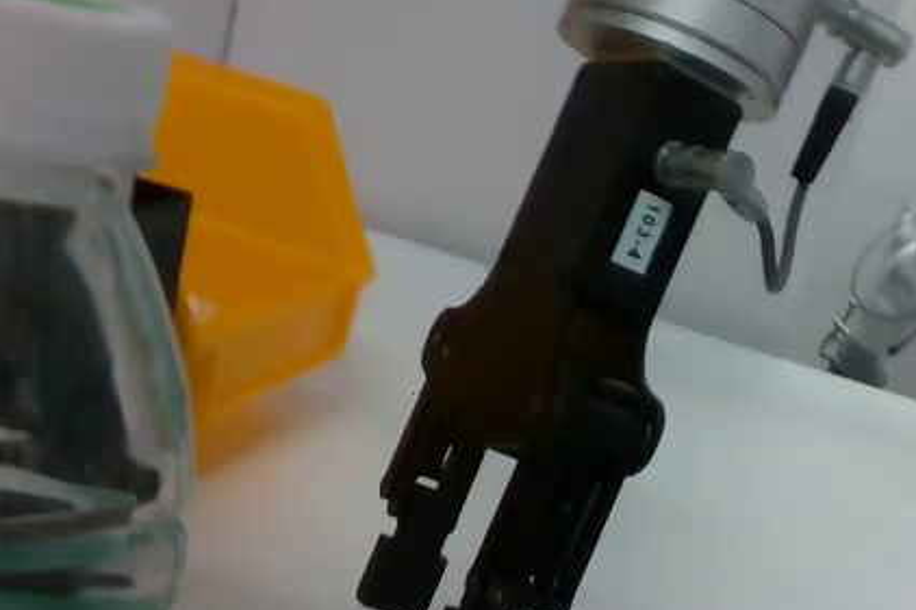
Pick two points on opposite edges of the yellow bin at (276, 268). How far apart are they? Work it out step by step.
Actual size ≈ 12.5 cm
Opposite edges: (231, 69), (290, 378)
Size in the image = √((290 − 231)² + (378 − 69)²) = 315 px
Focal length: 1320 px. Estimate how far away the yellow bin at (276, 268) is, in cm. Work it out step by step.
Depth = focal length × actual size ÷ size in the image = 1320 × 12.5 ÷ 315 = 52.4 cm
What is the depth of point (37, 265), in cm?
16.5
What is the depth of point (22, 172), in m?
0.160
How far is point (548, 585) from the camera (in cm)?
30.4
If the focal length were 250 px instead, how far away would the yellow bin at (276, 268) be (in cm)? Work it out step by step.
Depth = focal length × actual size ÷ size in the image = 250 × 12.5 ÷ 315 = 9.9 cm
